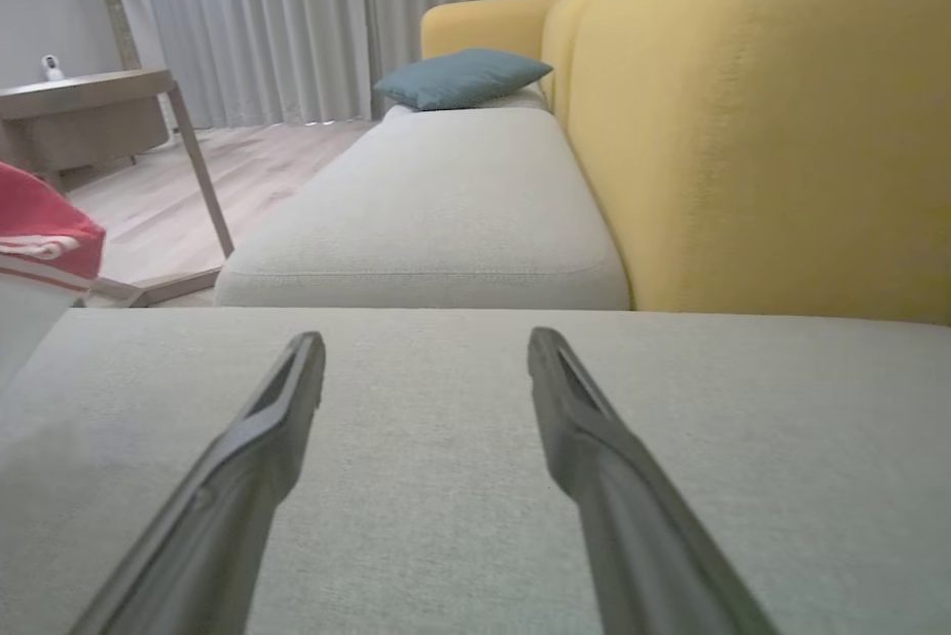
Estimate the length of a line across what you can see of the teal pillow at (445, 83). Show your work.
Actual size ~ 51.0 cm
Opposite edges: (391, 97), (537, 61)
Apparent size = sqrt((537 - 391)**2 + (97 - 61)**2) = 150 px
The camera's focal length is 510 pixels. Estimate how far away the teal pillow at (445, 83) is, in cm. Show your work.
Depth = focal length * actual size / apparent size = 510 * 51.0 / 150 = 173.4 cm
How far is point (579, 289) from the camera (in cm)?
62.1
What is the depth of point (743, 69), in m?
0.441
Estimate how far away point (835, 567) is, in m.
0.225
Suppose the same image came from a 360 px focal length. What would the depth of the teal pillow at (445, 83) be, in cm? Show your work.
Depth = focal length * actual size / apparent size = 360 * 51.0 / 150 = 122.4 cm
